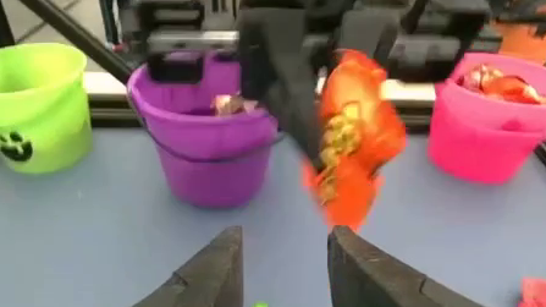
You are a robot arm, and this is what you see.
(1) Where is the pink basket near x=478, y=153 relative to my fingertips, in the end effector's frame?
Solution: 9.9 inches to the right; 3.3 inches down; 13.4 inches forward
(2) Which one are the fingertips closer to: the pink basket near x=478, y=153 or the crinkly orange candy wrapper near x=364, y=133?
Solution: the crinkly orange candy wrapper
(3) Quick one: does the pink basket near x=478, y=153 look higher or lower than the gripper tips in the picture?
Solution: higher
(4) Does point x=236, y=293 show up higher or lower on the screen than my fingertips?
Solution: lower
